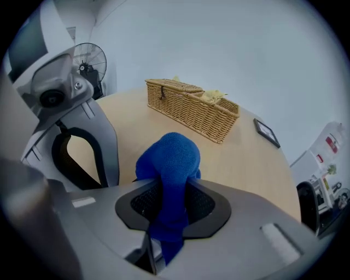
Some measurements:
**Question:** How far away does the blue cloth near <172, 161> sit from the point where this was shot?
(A) 0.174 metres (B) 0.096 metres
**Answer:** (B)

**Question:** Taking depth into account, what's the distance between the blue cloth near <172, 161> and pixel <224, 112>?
(A) 0.082 metres (B) 0.150 metres
**Answer:** (B)

**Question:** Which has more distance from the camera: pixel <135, 139> or pixel <165, 114>?
(A) pixel <135, 139> (B) pixel <165, 114>
**Answer:** (B)

**Question:** Say how much deeper pixel <224, 112> sits than pixel <144, 159>.
(A) 0.046 metres (B) 0.029 metres
**Answer:** (A)

